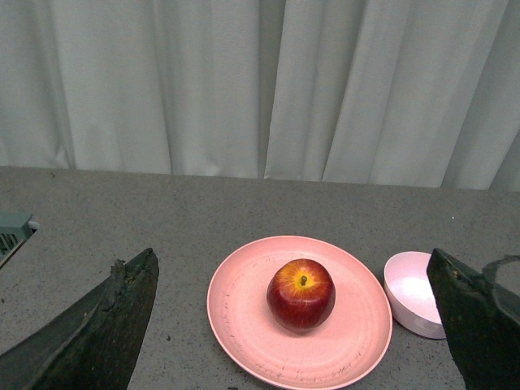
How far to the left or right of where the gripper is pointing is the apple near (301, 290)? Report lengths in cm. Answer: right 3.6 centimetres
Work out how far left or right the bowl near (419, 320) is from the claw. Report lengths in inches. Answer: right 7.1 inches
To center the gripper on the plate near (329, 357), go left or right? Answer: right
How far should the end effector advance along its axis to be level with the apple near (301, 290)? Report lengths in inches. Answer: 7.1 inches
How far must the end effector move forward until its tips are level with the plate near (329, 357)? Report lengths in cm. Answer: 14.9 centimetres
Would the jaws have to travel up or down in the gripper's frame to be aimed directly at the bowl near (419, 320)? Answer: down
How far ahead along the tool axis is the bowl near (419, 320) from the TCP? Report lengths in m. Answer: 0.181 metres
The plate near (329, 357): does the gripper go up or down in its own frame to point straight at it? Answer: down
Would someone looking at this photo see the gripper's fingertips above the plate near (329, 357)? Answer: yes
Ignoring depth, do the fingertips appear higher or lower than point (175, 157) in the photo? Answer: lower
